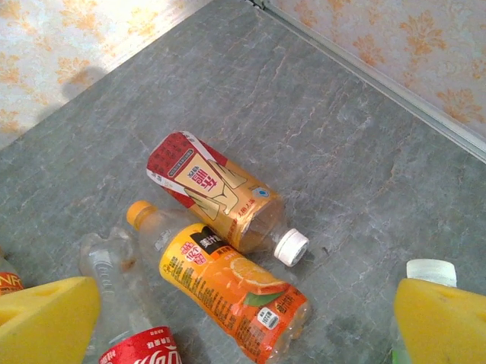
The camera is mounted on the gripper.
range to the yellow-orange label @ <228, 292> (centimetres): 23
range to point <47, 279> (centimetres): 37
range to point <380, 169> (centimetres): 30
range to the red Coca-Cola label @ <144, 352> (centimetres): 24
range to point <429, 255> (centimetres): 26
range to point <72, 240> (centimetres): 38
